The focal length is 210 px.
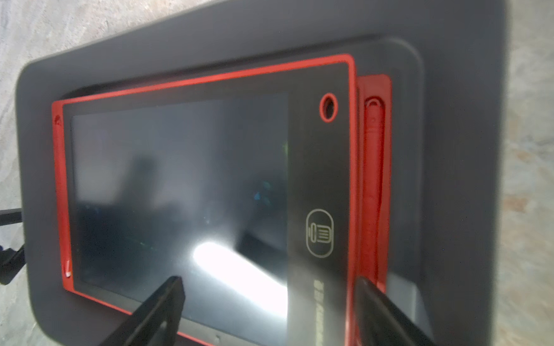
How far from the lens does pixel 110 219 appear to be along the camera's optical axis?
150 millimetres

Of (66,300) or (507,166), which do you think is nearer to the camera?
(507,166)

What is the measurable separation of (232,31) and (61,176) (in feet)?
0.569

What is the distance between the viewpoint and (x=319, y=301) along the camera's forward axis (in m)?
0.103

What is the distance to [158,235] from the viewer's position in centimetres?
14.1

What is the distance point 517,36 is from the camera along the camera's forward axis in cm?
9.0

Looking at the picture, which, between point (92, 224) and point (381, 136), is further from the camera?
point (92, 224)

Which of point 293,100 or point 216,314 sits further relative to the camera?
point 216,314

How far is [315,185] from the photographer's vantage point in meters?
0.102

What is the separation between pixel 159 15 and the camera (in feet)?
0.477

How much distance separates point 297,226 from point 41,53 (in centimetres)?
29.8

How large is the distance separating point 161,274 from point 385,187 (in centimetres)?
14.7

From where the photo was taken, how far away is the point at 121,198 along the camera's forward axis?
5.70 inches

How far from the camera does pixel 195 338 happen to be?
5.28 inches

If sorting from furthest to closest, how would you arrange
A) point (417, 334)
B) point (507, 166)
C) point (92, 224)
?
point (92, 224) > point (507, 166) > point (417, 334)

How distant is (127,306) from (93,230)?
0.191 feet

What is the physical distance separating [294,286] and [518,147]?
0.376 ft

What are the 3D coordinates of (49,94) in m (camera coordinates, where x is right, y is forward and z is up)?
(-0.171, 0.151, 0.055)

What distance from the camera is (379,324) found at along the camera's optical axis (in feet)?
0.239

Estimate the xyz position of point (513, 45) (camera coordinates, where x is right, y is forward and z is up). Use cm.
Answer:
(9.8, 9.1, 5.0)

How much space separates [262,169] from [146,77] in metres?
0.100

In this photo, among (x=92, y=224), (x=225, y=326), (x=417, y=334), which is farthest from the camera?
(x=92, y=224)

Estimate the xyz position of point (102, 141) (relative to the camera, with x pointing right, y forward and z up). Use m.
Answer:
(-0.121, 0.142, 0.020)
